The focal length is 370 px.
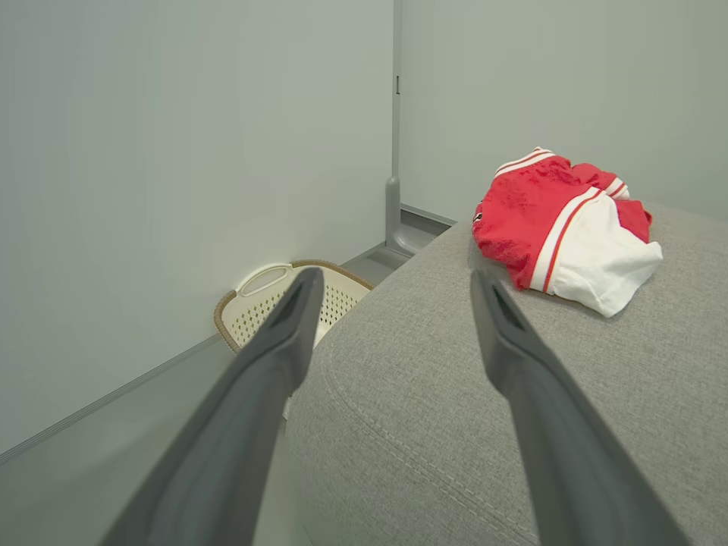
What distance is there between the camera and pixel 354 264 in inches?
35.24

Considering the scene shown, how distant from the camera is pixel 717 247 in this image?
35.0 cm

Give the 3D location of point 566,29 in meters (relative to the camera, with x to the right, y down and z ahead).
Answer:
(0.394, -0.478, 0.676)

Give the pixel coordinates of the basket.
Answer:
(279, 300)

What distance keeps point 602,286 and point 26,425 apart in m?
0.707

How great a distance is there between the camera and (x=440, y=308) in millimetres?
314

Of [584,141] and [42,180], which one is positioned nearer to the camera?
[42,180]

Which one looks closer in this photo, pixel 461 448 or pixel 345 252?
pixel 461 448

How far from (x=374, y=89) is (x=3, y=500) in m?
0.855

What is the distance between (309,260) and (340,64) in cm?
36.8

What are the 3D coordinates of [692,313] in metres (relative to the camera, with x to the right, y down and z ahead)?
(0.262, 0.033, 0.276)

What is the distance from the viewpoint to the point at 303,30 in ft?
1.855

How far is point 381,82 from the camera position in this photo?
72.2 centimetres

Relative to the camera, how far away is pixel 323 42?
0.598 metres

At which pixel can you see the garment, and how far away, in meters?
[567,227], 0.318 meters

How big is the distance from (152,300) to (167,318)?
0.042 metres

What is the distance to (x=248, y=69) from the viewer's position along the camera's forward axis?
52.9 centimetres

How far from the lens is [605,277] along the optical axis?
279 millimetres
